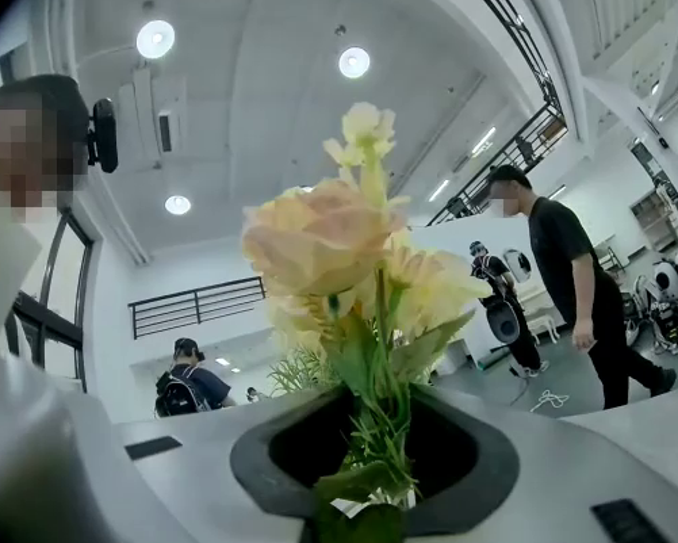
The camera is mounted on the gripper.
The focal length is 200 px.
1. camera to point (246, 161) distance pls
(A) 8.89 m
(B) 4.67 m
B
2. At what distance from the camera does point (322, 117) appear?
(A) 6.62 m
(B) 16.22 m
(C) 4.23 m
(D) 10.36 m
C
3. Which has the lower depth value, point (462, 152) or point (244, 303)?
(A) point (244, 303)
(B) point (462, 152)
A
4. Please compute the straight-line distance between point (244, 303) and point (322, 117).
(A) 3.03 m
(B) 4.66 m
B
